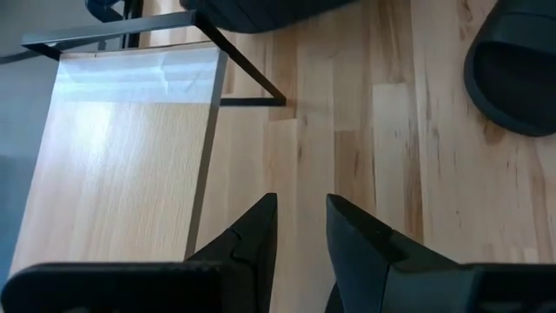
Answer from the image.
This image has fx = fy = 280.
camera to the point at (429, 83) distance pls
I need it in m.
around 0.292m

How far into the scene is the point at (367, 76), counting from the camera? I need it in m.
around 0.316m

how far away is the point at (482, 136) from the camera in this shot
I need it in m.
around 0.267m

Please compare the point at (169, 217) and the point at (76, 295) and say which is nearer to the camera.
the point at (76, 295)

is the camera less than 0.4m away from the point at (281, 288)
yes

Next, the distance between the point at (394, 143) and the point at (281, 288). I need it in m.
around 0.201m

